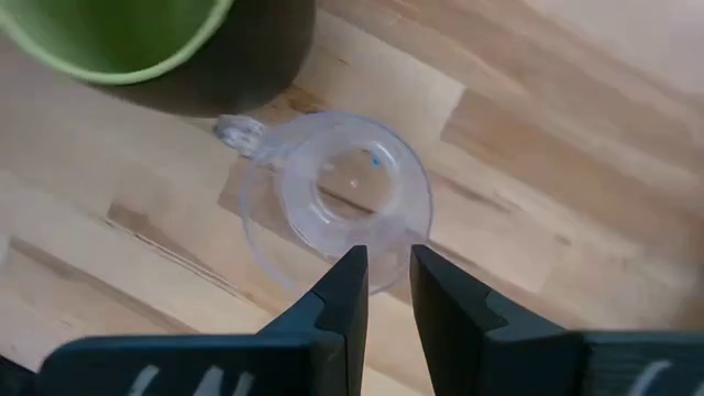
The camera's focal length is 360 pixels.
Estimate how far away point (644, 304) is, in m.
0.21
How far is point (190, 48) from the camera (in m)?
0.11
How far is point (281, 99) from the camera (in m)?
0.21
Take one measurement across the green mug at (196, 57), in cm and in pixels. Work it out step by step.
Actual size ~ 10.3 cm
Edges: (34, 57), (304, 57)
Size in the image = 304 - 34 = 270 px
